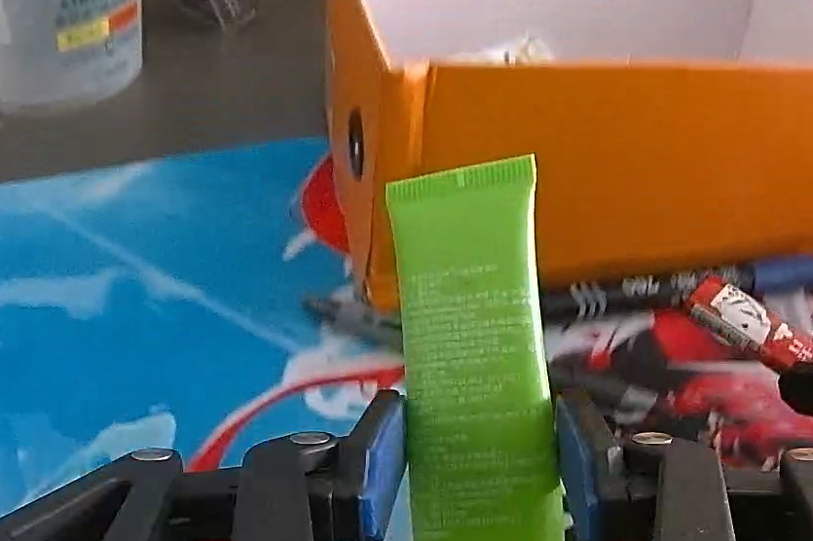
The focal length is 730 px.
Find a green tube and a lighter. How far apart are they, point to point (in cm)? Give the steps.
Green tube: at (477, 369), depth ≈ 12.8 cm
Lighter: at (754, 327), depth ≈ 22.3 cm
Gap in the image plane ≈ 8.8 cm
Depth gap = 22.3 − 12.8 = 9.5 cm
Total distance = √(gap in the image plane² + depth gap²) = √(8.8² + 9.5²) = 12.9 cm
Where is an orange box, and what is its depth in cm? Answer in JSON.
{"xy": [671, 133], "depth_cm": 24.9}
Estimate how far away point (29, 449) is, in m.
0.200
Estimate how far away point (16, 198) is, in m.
0.306
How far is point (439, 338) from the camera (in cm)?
13.0
